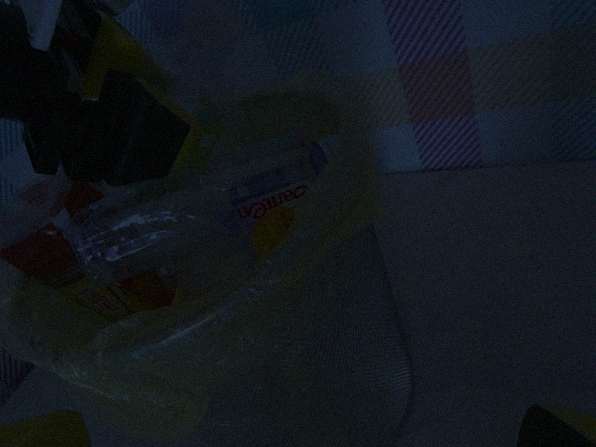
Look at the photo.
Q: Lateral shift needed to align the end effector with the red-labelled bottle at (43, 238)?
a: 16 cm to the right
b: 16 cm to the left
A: b
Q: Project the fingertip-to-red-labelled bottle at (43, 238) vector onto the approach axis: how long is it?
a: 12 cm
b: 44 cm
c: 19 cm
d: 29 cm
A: c
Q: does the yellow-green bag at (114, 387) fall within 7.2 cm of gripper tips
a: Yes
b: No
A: b
